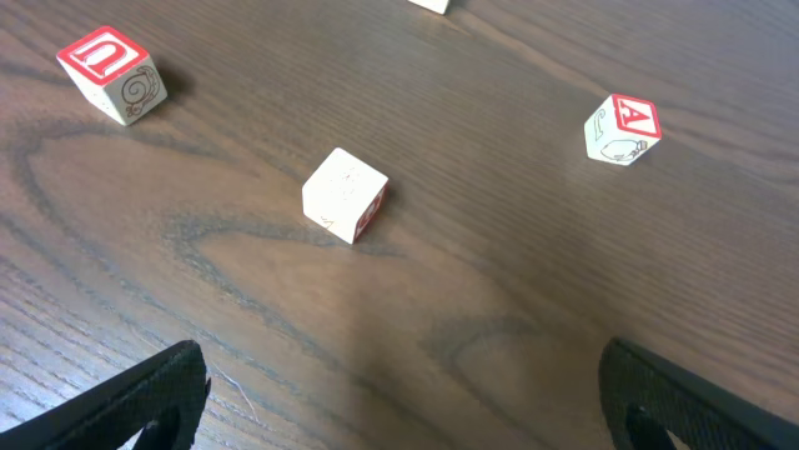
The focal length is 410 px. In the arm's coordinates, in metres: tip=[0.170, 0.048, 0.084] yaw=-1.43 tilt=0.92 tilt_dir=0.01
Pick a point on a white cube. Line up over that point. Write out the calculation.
White cube: pixel (345, 186)
Spot straight below the gripper: (359, 399)
Offset right in the image ~ -0.014 m
Offset up in the image ~ 0.089 m
Image right, in the arm's axes = (cos(yaw), sin(yaw)) = (cos(-1.43), sin(-1.43)) = (0.140, -0.990)
Image up, in the arm's axes = (-sin(yaw), cos(yaw)) = (0.990, 0.140)
Move = offset right * image right + offset up * image up = -0.014 * (0.140, -0.990) + 0.089 * (0.990, 0.140) = (0.086, 0.026) m
Goal = tip + move = (0.170, 0.048) + (0.086, 0.026) = (0.256, 0.074) m
Length of the move = sqrt(0.086**2 + 0.026**2) = 0.090 m
Lined up before moving (within 0.02 m)? 0.090 >= 0.02, so no
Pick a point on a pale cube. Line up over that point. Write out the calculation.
Pale cube: pixel (622, 126)
Spot straight below the gripper: (359, 399)
Offset right in the image ~ 0.147 m
Offset up in the image ~ 0.150 m
Image right, in the arm's axes = (cos(yaw), sin(yaw)) = (cos(-1.43), sin(-1.43)) = (0.140, -0.990)
Image up, in the arm's axes = (-sin(yaw), cos(yaw)) = (0.990, 0.140)
Move = offset right * image right + offset up * image up = 0.147 * (0.140, -0.990) + 0.150 * (0.990, 0.140) = (0.169, -0.125) m
Goal = tip + move = (0.170, 0.048) + (0.169, -0.125) = (0.339, -0.077) m
Length of the move = sqrt(0.169**2 + (-0.125)**2) = 0.210 m
Lined up before moving (within 0.02 m)? 0.210 >= 0.02, so no
